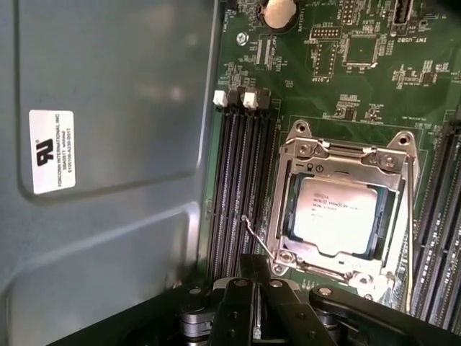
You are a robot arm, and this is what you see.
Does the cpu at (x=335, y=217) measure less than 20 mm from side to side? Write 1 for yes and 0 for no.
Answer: 0
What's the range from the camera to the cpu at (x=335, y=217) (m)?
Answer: 0.163
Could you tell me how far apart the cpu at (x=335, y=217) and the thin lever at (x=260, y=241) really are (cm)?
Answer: 5.4
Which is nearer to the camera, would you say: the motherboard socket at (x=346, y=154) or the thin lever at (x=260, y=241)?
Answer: motherboard socket
